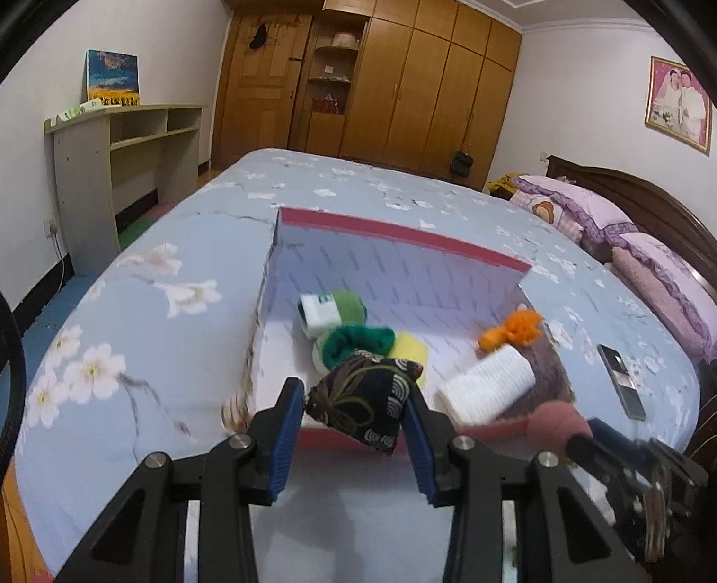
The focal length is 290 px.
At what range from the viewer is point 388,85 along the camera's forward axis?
2.245 m

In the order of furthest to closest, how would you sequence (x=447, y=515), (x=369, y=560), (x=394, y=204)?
1. (x=394, y=204)
2. (x=447, y=515)
3. (x=369, y=560)

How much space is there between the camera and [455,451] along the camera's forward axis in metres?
0.071

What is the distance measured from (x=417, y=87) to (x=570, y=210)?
2014 millimetres

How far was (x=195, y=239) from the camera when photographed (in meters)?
0.351

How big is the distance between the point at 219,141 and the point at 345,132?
1503 millimetres

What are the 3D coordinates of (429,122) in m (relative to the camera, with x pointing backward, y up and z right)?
(-2.495, 1.694, 0.716)

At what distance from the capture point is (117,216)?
128.5 cm

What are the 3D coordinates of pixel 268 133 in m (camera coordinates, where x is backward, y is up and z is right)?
(-2.789, 1.784, -0.979)

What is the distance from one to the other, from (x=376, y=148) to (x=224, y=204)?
2.500 metres

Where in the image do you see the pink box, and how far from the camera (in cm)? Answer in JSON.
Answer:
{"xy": [397, 231], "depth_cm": 25.9}

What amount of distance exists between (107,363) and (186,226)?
28.1cm

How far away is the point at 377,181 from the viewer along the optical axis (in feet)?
3.076

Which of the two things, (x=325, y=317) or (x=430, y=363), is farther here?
(x=430, y=363)

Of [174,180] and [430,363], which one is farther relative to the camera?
[174,180]

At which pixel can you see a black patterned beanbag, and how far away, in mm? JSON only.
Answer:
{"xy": [361, 398], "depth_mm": 108}

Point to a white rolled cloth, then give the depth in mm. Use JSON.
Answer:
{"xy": [489, 390], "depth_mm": 209}

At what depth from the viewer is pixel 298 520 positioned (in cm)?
13.2

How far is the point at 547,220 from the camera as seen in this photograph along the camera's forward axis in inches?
48.68

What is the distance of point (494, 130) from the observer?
2.560 metres
